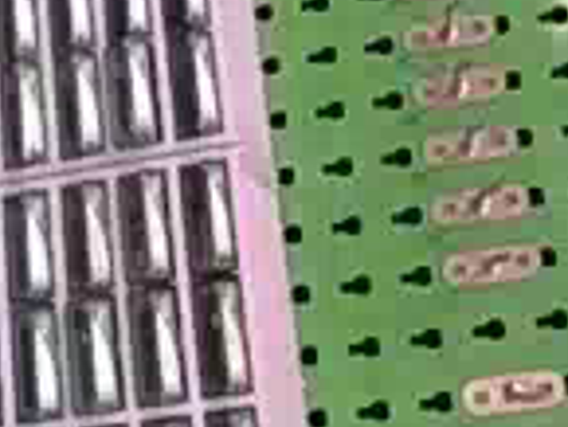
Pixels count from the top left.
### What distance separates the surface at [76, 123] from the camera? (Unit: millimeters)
It's roughly 596 millimeters from the lens.

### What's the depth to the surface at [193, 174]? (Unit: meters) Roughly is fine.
The camera is 0.57 meters from the surface at [193, 174].

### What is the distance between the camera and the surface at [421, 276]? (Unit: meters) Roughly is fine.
It's 0.70 meters away.

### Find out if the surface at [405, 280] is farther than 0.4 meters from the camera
Yes

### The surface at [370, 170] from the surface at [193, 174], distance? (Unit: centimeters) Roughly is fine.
approx 19 centimeters

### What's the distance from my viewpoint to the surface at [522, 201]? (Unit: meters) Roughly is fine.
That's 0.68 meters.

